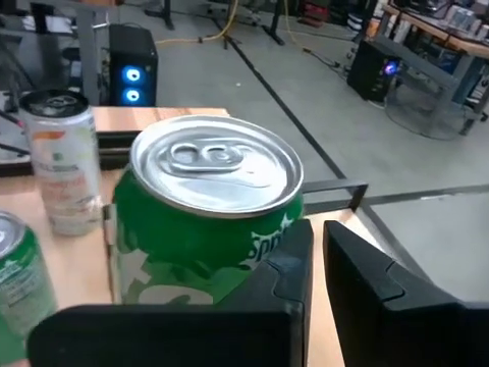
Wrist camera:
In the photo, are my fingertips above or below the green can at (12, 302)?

Above.

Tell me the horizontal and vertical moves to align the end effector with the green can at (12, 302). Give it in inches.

Left: 8.2 in, down: 4.1 in.

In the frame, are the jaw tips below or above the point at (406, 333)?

Above.

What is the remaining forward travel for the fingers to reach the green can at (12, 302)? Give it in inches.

Approx. 3.5 in.

